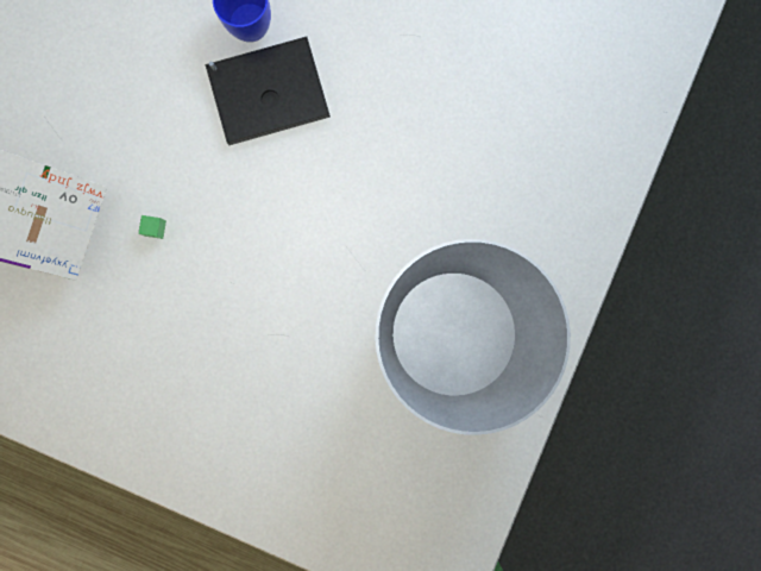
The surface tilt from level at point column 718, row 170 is 90 degrees.
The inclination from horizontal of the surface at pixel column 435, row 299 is 0 degrees.
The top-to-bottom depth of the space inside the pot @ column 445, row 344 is 5.0 in.
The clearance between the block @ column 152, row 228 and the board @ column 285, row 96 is 3.9 in.
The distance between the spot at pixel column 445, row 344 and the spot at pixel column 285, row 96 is 11.7 in.
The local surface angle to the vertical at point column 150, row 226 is 90 degrees.
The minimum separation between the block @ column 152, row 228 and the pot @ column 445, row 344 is 9.4 in.
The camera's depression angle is 86 degrees.
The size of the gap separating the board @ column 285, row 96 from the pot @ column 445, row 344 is 7.3 in.
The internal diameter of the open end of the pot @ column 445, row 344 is 6.0 in.
